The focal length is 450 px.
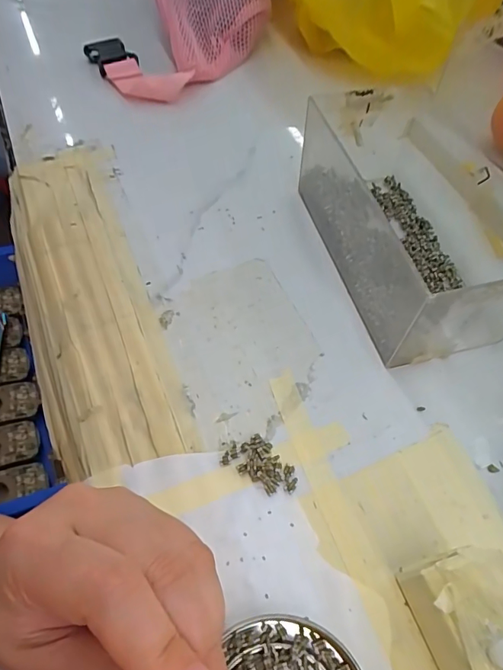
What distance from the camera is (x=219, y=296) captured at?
303 mm

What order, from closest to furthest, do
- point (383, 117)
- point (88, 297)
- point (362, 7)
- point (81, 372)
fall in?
1. point (81, 372)
2. point (88, 297)
3. point (383, 117)
4. point (362, 7)

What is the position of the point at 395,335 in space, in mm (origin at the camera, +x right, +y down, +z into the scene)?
(89, 1, 275)

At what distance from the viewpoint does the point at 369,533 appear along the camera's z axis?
218mm

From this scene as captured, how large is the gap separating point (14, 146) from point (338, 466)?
0.344 meters

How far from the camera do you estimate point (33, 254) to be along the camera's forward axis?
0.315m

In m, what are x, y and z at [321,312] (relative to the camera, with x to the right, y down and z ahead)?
(0.046, -0.014, 0.299)

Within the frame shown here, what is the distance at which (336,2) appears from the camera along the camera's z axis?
0.431m

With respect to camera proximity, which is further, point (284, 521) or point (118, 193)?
point (118, 193)

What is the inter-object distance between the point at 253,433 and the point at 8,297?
520mm

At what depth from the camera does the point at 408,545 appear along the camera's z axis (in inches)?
8.43

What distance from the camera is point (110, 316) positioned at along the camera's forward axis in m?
0.282

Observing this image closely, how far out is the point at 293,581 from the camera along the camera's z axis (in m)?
0.202

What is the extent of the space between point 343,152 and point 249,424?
22.4 centimetres

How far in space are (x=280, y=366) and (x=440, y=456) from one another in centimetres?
10.6

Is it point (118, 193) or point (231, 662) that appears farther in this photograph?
point (118, 193)

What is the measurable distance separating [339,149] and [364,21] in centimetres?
15.8

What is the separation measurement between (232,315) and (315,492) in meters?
0.125

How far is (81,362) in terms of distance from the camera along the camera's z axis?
0.260 metres

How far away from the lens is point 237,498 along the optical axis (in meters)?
0.224

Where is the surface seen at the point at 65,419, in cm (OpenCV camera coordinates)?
(-10.2, 4.8, 24.6)

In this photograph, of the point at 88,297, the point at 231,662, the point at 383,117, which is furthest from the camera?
the point at 383,117

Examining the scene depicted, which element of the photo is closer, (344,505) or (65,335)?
(344,505)
